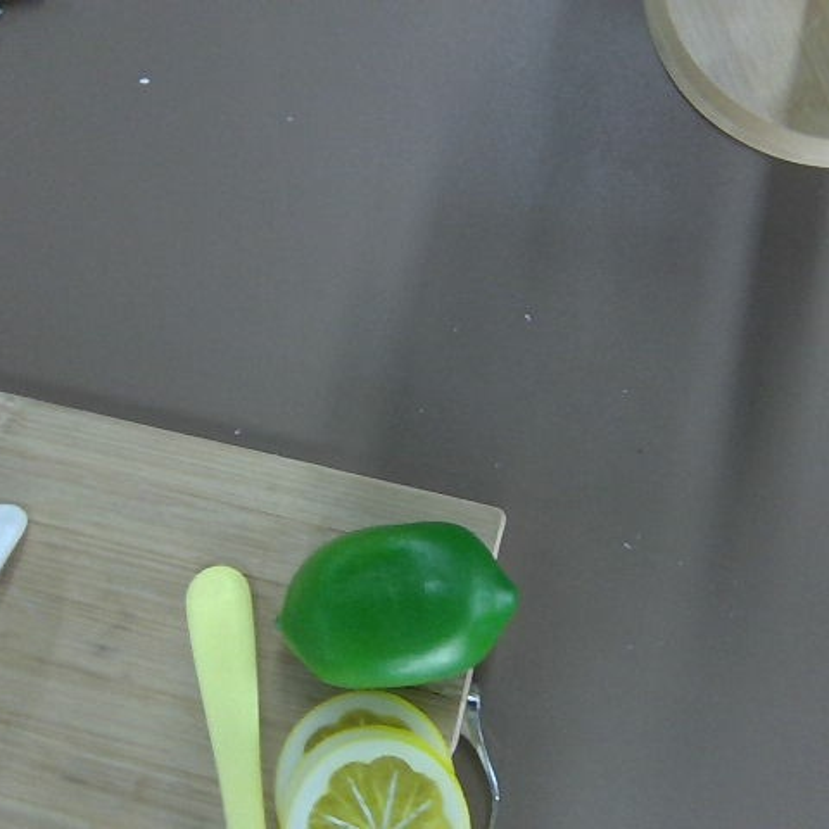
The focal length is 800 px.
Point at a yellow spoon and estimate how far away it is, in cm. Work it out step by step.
Location: (218, 596)
Endpoints: (202, 700), (259, 696)
Size in pixels = sqrt((259 - 202)^2 + (700 - 696)^2) = 57 px
Real size: about 1.8 cm
Depth = focal length * real size / size in pixels = 800 * 1.8 / 57 = 25.3 cm
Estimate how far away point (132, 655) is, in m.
0.275
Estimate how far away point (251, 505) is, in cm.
28.1
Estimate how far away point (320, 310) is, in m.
0.307
